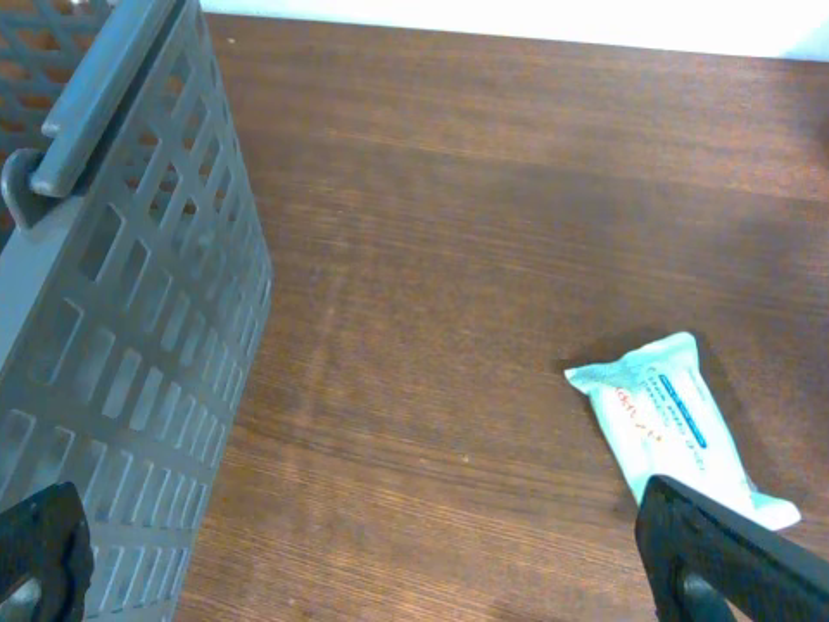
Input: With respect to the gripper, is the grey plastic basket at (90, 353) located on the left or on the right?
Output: Left
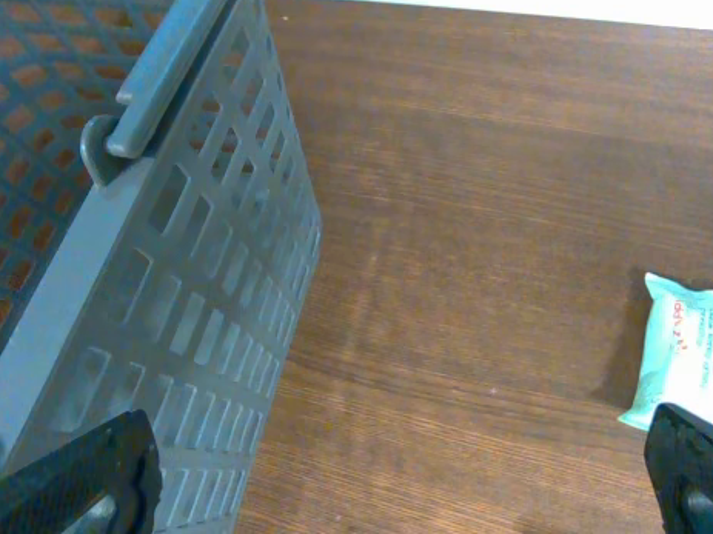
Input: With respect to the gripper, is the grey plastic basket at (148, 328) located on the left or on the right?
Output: Left
